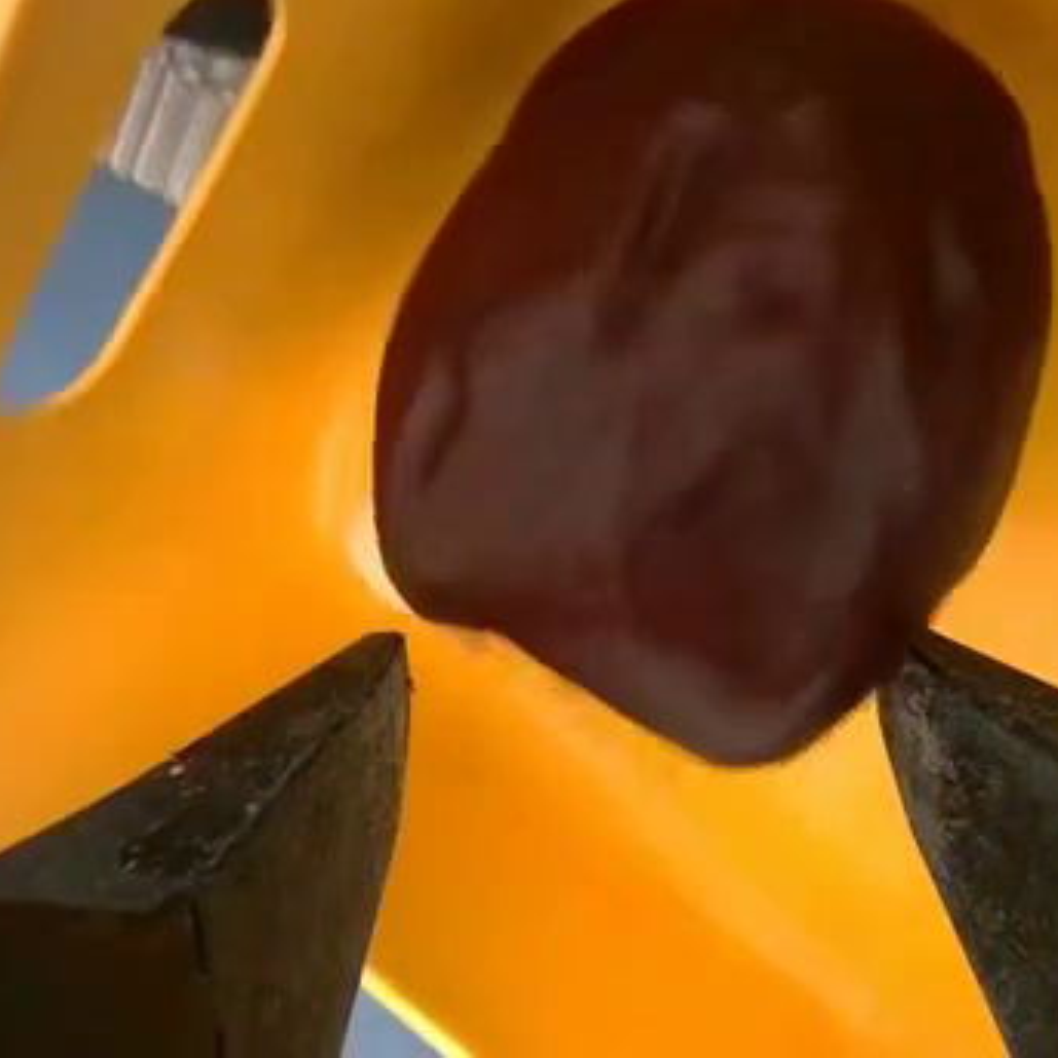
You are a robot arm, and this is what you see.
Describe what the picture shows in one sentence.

A glossy dark reddish-brown rounded object sits on a yellow-orange plastic surface with a slot in it, with two dark gripper fingers reaching in from the bottom corners.

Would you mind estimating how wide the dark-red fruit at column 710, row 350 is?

61 millimetres

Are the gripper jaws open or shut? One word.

Open

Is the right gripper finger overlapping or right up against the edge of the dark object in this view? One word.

Yes

